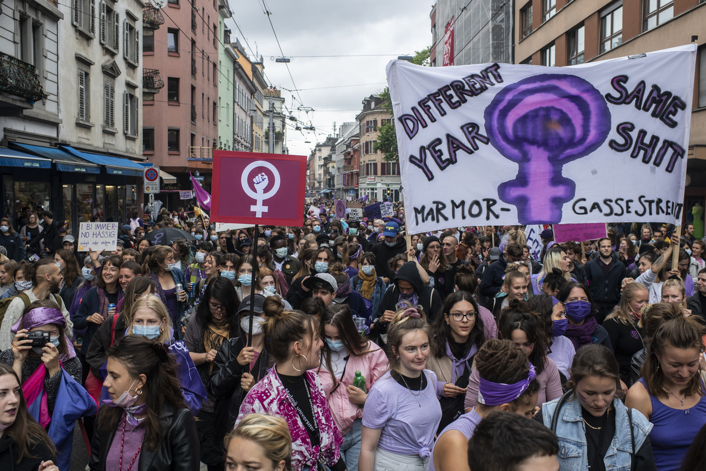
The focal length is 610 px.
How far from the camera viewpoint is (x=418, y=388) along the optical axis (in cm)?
363

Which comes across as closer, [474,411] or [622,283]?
[474,411]

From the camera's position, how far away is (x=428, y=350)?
3.64 metres

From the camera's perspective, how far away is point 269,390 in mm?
3464

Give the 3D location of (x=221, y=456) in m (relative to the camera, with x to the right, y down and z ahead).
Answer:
(-0.95, 1.59, 4.37)

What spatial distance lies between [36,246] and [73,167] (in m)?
5.02

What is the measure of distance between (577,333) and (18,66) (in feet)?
52.3

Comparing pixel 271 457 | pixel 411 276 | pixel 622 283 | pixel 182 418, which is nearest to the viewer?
pixel 271 457

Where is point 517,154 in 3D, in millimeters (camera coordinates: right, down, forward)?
(1717, -848, 6341)

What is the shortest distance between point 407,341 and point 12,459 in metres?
2.17

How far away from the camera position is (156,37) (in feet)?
128

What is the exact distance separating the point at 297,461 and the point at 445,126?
13.5 feet

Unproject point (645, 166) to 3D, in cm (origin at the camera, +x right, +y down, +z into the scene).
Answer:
(304, -72, 631)

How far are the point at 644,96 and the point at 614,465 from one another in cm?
466

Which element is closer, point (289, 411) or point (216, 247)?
point (289, 411)

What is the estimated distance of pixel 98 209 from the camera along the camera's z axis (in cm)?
2511

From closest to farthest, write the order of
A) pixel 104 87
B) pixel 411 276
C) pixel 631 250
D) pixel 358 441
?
pixel 358 441
pixel 411 276
pixel 631 250
pixel 104 87

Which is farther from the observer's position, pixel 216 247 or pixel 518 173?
pixel 216 247

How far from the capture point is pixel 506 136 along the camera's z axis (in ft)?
21.0

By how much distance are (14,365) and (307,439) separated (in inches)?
81.0

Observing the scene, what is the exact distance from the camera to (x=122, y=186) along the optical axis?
2864cm

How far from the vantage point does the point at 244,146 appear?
69.2 metres

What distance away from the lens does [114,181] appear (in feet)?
89.4
